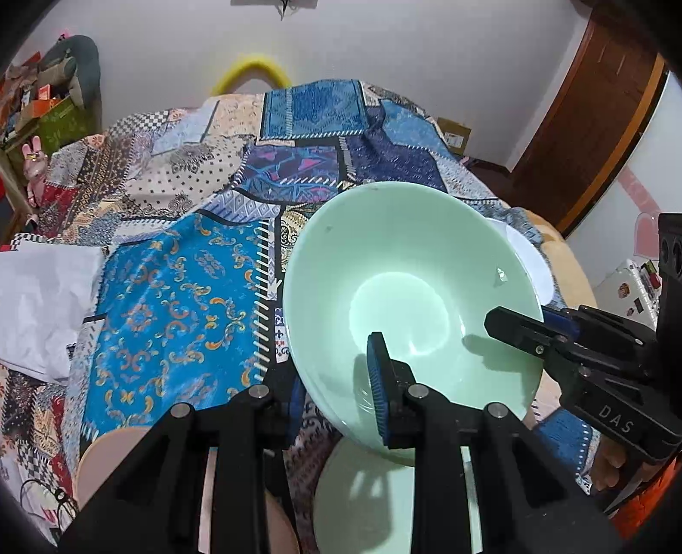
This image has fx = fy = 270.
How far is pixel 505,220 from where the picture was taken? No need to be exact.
35 cm
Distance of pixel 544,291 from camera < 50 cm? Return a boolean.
true
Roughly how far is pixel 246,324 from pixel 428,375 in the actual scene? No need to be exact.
16 cm
